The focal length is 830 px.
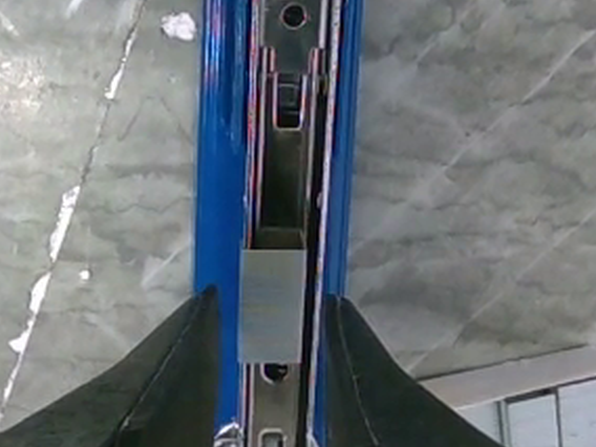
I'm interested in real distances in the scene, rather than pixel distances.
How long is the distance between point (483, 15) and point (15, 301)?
12.3 centimetres

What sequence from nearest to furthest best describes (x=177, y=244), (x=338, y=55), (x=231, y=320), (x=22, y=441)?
1. (x=22, y=441)
2. (x=338, y=55)
3. (x=231, y=320)
4. (x=177, y=244)

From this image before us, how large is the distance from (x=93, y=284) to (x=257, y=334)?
0.051 metres

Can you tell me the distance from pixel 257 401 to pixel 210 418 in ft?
0.085

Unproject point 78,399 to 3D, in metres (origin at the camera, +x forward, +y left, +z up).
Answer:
(0.096, 0.025, -0.020)

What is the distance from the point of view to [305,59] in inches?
5.84

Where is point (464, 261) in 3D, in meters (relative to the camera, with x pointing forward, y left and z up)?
(0.199, -0.040, -0.009)

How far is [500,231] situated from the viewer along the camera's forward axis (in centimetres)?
19.6

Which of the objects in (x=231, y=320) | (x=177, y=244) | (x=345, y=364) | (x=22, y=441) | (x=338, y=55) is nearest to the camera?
(x=22, y=441)

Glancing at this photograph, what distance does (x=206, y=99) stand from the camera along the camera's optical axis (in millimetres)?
173

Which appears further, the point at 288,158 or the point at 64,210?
the point at 64,210

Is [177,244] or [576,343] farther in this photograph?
[576,343]

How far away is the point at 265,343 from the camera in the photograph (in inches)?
6.34

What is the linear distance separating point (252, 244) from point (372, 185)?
43 millimetres

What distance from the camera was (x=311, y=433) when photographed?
0.581ft

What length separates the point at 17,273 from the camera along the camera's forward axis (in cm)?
18.9

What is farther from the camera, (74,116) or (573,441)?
(573,441)

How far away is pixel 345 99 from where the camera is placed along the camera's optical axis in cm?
17.6

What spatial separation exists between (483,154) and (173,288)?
78 mm

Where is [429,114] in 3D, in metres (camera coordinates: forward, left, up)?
(0.183, -0.029, 0.024)

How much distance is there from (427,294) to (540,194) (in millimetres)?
36

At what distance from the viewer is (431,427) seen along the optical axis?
0.286ft

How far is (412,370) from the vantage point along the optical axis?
8.24 inches
